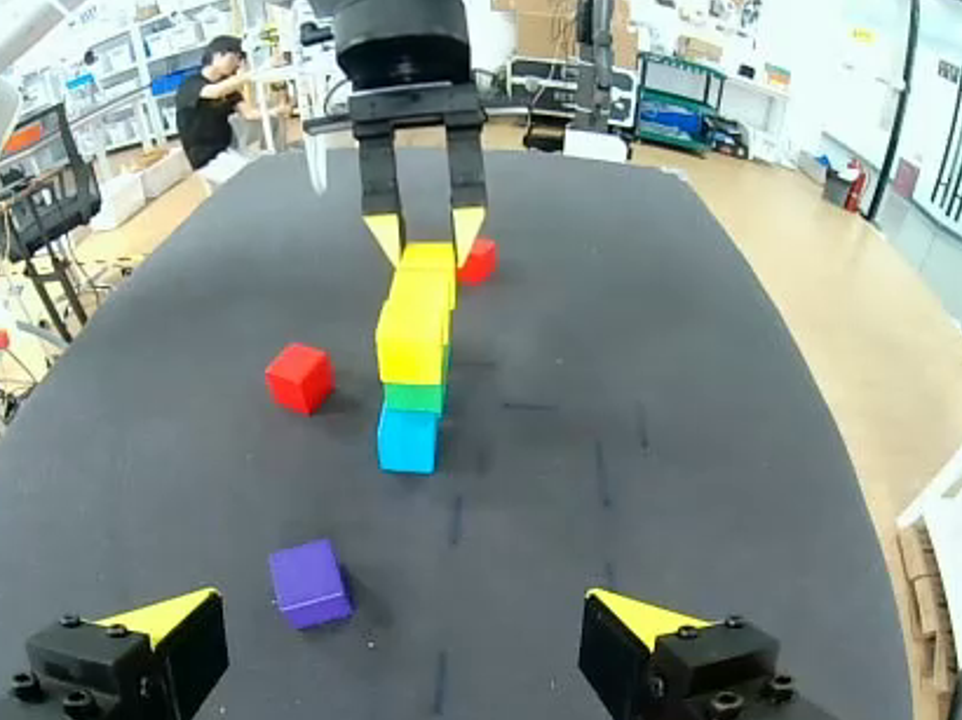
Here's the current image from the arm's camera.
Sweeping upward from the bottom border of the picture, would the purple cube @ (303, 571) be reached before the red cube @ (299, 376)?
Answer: yes
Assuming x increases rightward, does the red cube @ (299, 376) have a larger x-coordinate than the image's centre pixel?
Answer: no
